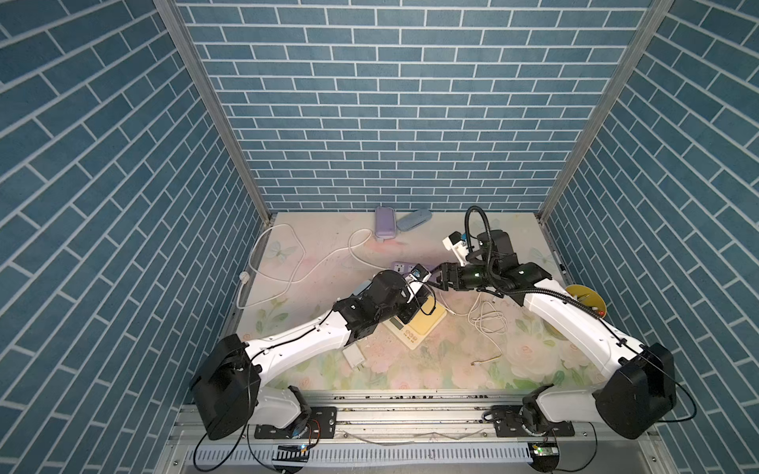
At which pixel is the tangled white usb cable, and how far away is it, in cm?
(489, 320), 93.1 cm
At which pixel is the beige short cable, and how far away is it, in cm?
(497, 357), 86.0 cm
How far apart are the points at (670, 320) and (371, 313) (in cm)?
72.0
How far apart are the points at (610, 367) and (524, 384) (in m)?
0.438
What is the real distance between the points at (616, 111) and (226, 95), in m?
1.181
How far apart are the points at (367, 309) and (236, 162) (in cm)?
78.1
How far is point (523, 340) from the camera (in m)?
0.904
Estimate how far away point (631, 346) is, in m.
0.439
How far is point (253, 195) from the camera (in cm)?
116.6
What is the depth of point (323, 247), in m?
1.131
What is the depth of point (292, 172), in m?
1.109
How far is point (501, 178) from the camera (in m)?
1.131
